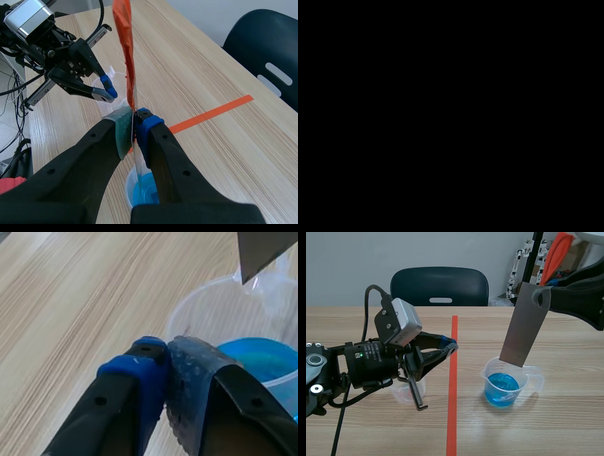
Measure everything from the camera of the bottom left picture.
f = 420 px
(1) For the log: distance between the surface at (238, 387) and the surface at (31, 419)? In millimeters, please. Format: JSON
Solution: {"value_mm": 286}
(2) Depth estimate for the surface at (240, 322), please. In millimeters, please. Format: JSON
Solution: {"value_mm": 304}
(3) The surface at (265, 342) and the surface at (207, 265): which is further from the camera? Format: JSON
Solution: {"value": "surface at (207, 265)"}
